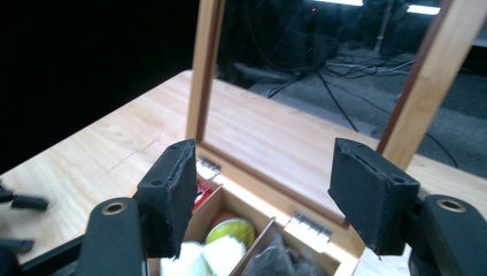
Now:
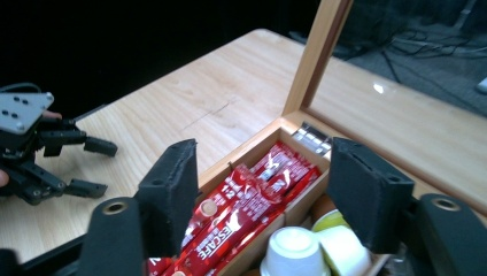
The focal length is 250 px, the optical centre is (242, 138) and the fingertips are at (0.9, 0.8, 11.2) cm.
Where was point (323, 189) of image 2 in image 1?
[217, 206]
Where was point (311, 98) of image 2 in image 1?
[204, 133]
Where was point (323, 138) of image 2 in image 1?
[213, 165]
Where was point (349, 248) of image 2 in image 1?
[227, 255]
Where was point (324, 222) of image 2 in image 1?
[213, 235]
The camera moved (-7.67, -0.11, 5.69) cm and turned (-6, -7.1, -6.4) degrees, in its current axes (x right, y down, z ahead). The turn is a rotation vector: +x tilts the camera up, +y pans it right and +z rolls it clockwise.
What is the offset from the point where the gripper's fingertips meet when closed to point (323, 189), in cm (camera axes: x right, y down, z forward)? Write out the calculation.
In image 1: (217, 206)
Lens distortion: small
Corrected for the turn = (217, 206) rotated by (6, 7.1, 6.4) degrees = (242, 177)
Parallax in x = 242 - 323 = -81 px
Pixels from centre = 242 - 242 = 0 px
Depth = (focal length * move right - pixels from centre * move ahead) / parallax = (250 * (-7.67) - 0 * 5.69) / (-81) = (-1917.5 - 0) / (-81) = -1917.5 / (-81) = 23.7 cm
Right of the camera = (x - centre x) * depth / focal length = (323 - 242) * 23.7 / 250 = 7.7 cm
Down from the camera = (y - centre y) * depth / focal length = (189 - 138) * 23.7 / 250 = 4.8 cm
From the fingertips = (right, down, depth) - fingertips = (7.7, 4.8, 23.7) - (0.9, 0.8, 11.2) = (6.8, 4.0, 12.5) cm
Would closing now pinch that exact spot? no
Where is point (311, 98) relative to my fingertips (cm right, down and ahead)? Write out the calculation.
In image 1: (204, 133)
Lens distortion: small
Corrected for the turn = (204, 133) rotated by (6, 7.1, 6.4) degrees = (237, 104)
Parallax in x = 237 - 311 = -74 px
Pixels from centre = 237 - 242 = -5 px
Depth = (focal length * move right - pixels from centre * move ahead) / parallax = (250 * (-7.67) - (-5) * 5.69) / (-74) = (-1917.5 - (-28.45)) / (-74) = -1889.05 / (-74) = 25.5 cm
Right of the camera = (x - centre x) * depth / focal length = (311 - 242) * 25.5 / 250 = 7.0 cm
Down from the camera = (y - centre y) * depth / focal length = (98 - 138) * 25.5 / 250 = -4.1 cm
From the fingertips = (right, down, depth) - fingertips = (7.0, -4.1, 25.5) - (0.9, 0.8, 11.2) = (6.1, -4.9, 14.3) cm
Would closing now pinch that exact spot? no
